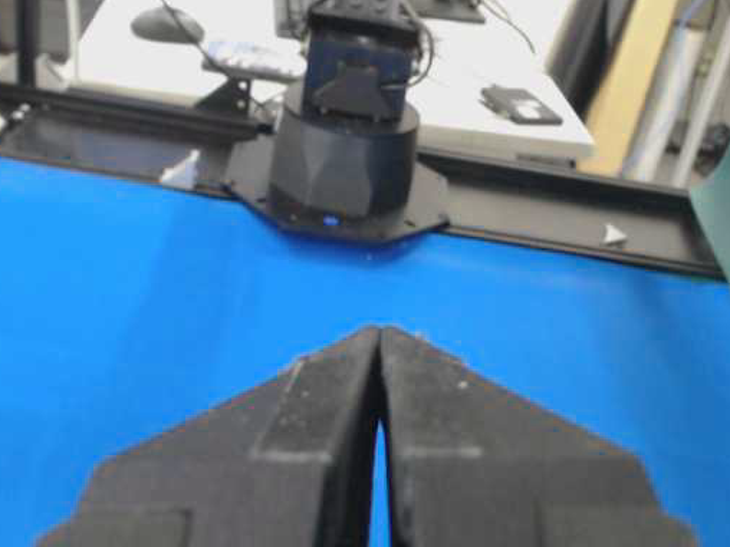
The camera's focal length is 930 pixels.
deeper object, pixel (x=677, y=297) vs pixel (x=490, y=150)	Pixel (x=490, y=150).
pixel (x=71, y=452) camera distance	51.7 cm.
pixel (x=526, y=187) distance to camera	92.2 cm.
